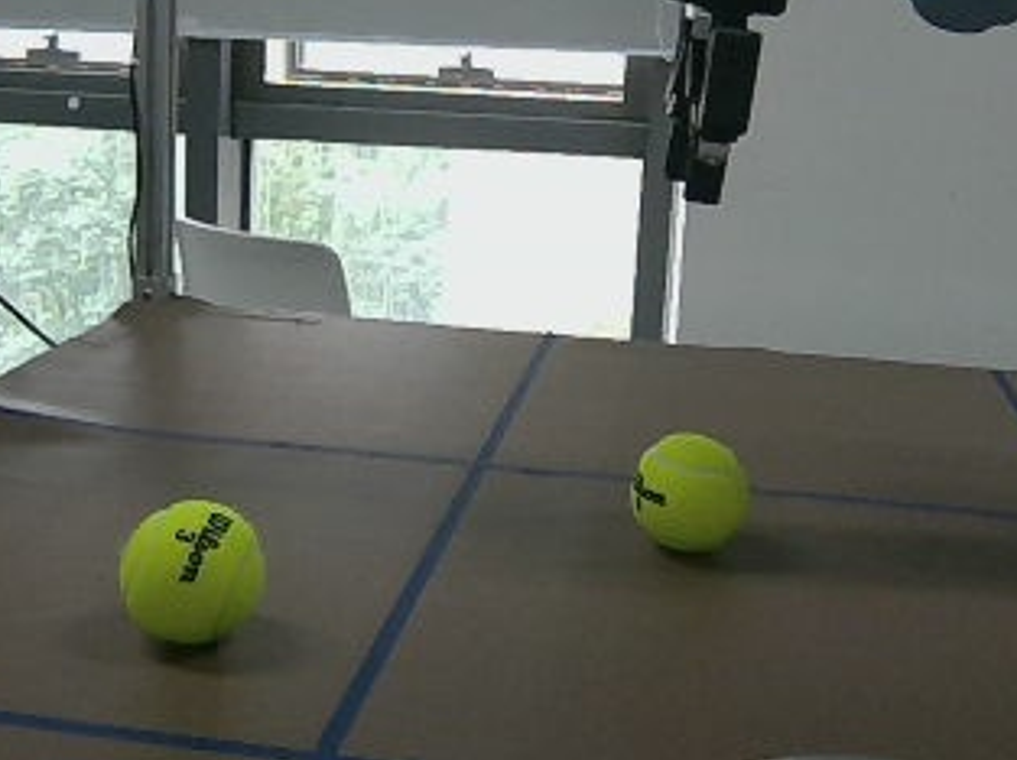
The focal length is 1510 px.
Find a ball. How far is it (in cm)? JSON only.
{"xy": [193, 570], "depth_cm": 69.2}
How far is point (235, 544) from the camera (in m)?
0.707
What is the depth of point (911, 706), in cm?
68.2
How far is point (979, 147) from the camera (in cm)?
175.1
